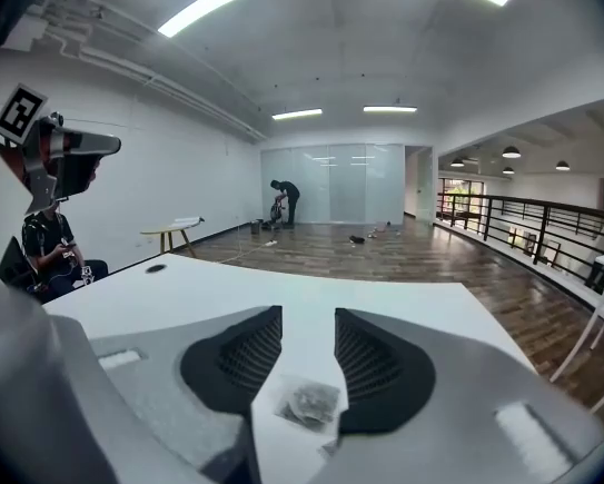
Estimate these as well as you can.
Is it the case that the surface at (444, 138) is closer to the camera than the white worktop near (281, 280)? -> no
